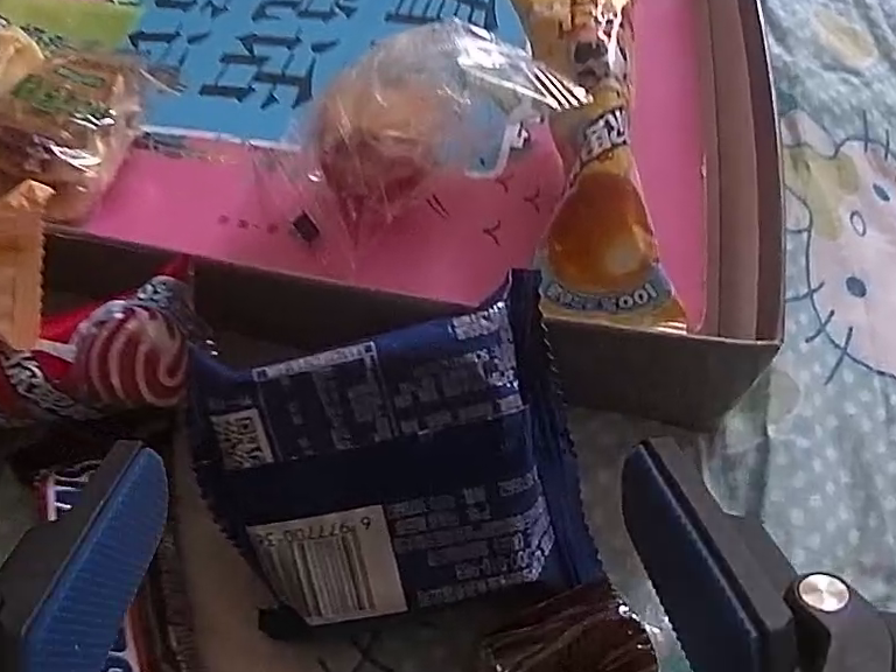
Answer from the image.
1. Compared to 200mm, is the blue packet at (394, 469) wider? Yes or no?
No
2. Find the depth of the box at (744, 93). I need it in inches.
7.3
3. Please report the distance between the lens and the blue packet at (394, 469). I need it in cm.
12.0
